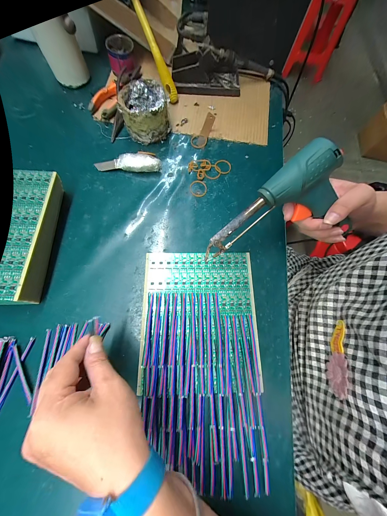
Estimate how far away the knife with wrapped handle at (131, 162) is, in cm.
34.6
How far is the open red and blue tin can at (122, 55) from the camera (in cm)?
40.0
